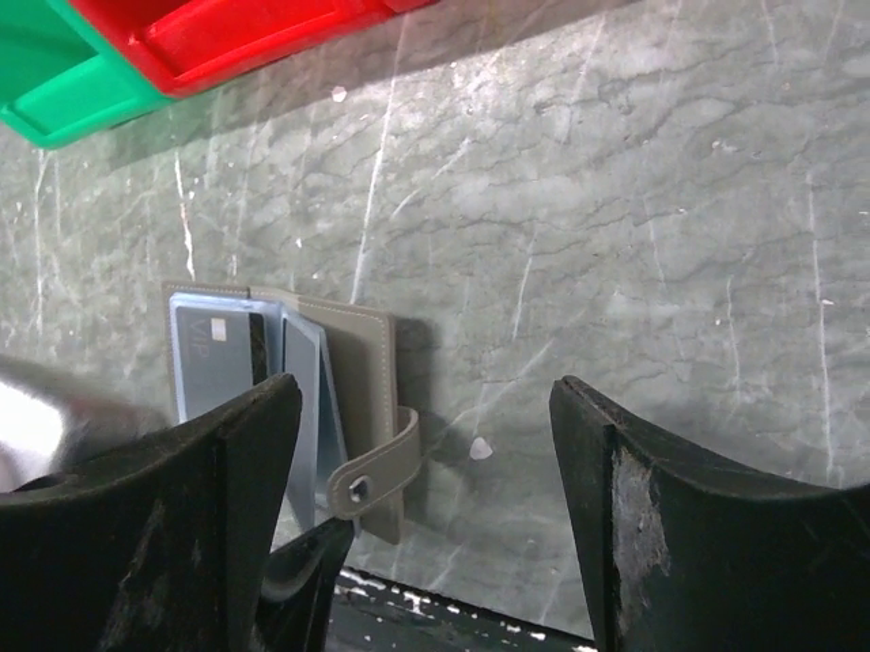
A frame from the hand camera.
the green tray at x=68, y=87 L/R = left
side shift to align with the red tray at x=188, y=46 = left 4 inches
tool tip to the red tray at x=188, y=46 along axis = 5 inches
